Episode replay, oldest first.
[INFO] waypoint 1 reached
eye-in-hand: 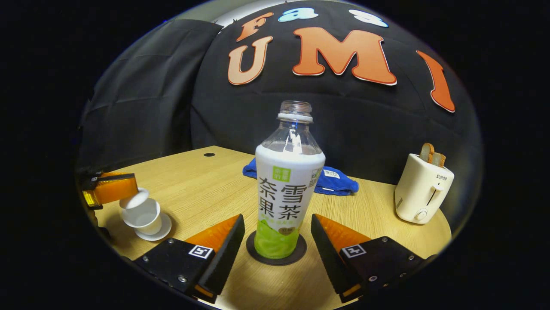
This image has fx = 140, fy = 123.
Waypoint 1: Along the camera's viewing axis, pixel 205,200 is 28 centimeters out.
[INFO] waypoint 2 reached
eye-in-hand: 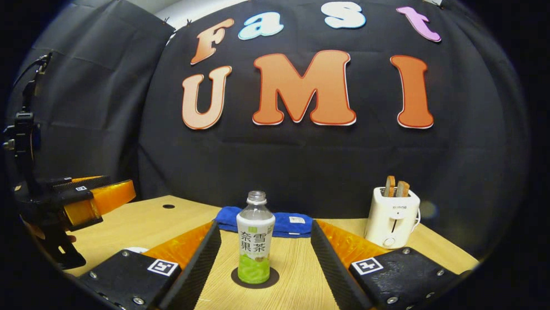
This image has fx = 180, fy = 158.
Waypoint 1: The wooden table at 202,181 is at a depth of 37 centimeters.
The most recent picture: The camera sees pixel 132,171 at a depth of 81 centimeters.
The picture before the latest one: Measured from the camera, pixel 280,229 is 12 centimeters away.
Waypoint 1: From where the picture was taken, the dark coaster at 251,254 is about 15 centimeters away.
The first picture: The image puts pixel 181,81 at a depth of 66 centimeters.
